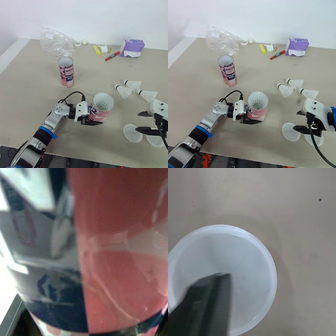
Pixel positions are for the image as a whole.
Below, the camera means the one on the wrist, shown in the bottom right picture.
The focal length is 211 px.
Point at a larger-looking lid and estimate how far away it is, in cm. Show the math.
Pixel: (244, 259)
Opposite edges: (168, 254), (273, 299)
Size in the image = √((273 - 168)² + (299 - 254)²) = 114 px
Real size ≈ 6.6 cm
Distance from the camera = focal length · real size / size in the image = 211 · 6.6 / 114 = 12.2 cm
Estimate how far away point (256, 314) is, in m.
0.118
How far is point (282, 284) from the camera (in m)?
0.124
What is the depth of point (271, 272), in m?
0.120
